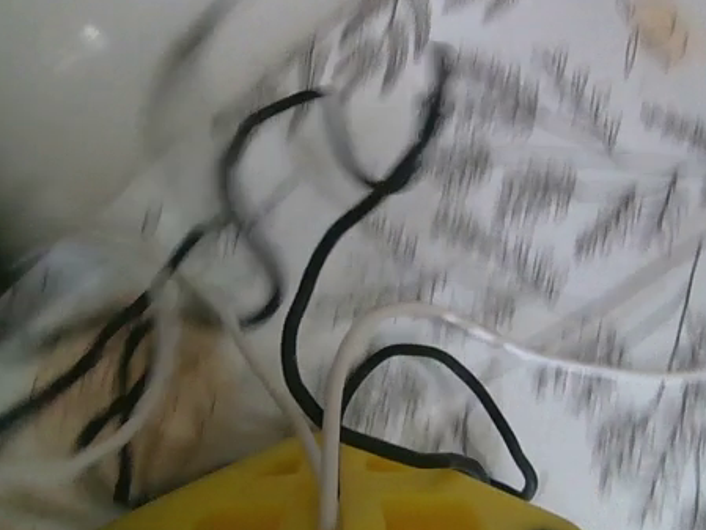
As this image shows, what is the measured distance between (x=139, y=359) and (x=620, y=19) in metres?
0.109

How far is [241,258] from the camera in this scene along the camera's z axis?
0.325 ft

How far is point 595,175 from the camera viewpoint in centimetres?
11.5

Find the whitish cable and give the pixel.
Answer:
[330, 433]

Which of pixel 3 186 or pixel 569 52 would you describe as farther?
pixel 569 52

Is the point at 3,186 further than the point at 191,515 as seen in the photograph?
Yes

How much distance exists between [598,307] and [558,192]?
0.071 feet

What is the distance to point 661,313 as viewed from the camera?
0.374ft

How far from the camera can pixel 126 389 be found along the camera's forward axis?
0.093 meters

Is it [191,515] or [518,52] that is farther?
[518,52]

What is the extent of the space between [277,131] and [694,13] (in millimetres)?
88

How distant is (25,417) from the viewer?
90mm

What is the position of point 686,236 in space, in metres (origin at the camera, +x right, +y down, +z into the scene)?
(0.062, -0.005, 0.117)

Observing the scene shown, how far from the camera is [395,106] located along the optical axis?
4.25 inches

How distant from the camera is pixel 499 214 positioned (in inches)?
4.31

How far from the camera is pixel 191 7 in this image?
100mm

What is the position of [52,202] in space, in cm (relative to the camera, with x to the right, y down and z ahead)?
(-4.7, -1.0, 9.3)

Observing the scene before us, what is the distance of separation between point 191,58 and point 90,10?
0.70 inches

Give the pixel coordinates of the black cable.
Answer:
[291,323]
